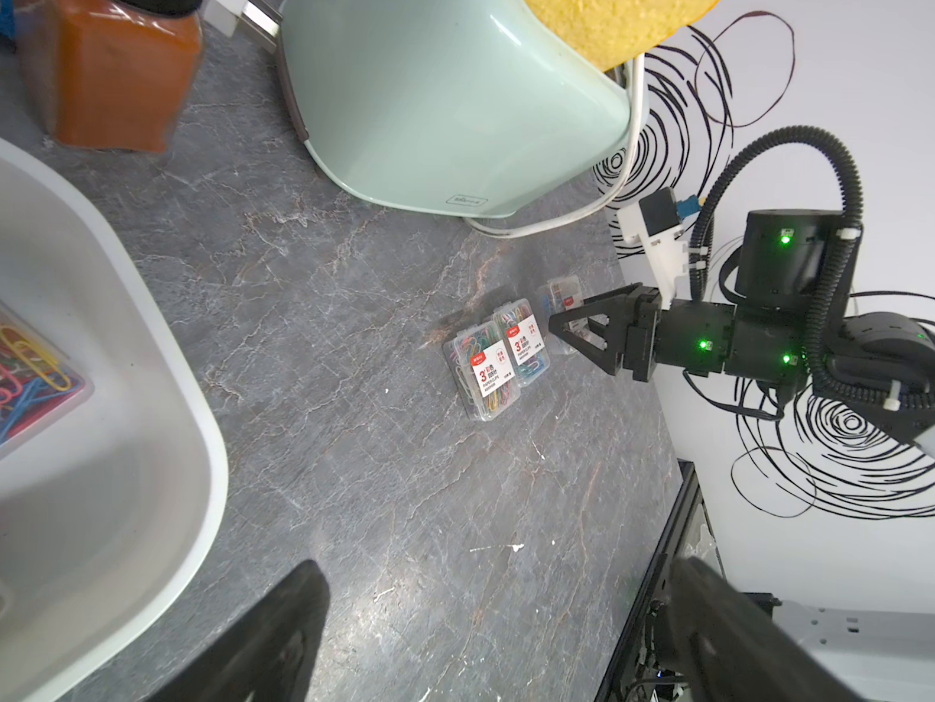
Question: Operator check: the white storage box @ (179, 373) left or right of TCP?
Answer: left

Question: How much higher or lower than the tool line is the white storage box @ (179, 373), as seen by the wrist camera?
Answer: up by 0.016m

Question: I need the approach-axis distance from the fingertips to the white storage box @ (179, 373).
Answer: 0.063m

